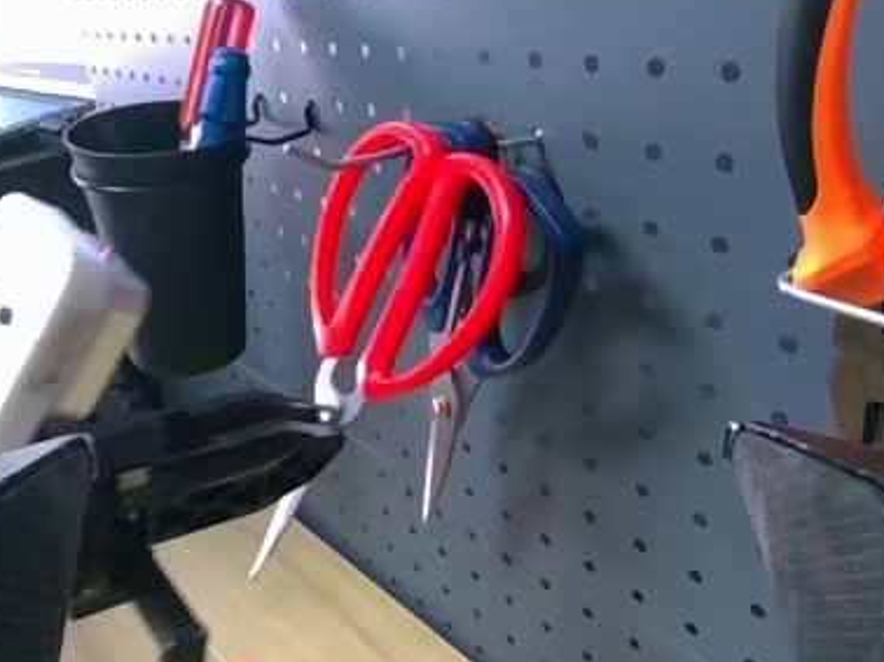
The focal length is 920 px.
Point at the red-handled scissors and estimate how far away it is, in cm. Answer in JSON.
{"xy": [415, 225], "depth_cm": 29.4}
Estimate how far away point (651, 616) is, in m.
0.355
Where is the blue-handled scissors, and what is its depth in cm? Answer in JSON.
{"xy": [555, 277], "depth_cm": 30.0}
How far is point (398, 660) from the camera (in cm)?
48.6
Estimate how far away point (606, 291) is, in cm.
31.6
